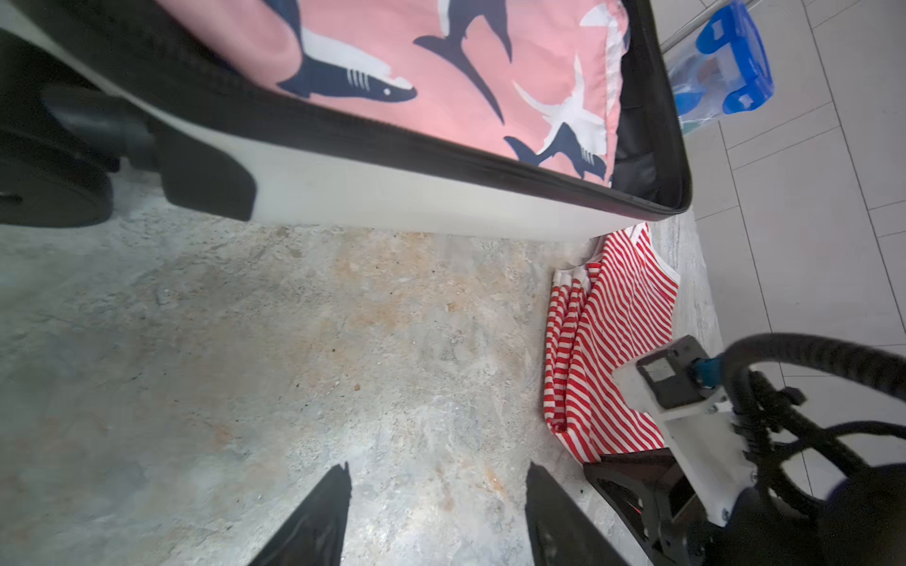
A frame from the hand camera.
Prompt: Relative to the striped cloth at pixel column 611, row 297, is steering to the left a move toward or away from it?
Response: away from

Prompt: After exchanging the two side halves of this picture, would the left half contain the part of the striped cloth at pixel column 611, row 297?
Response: yes

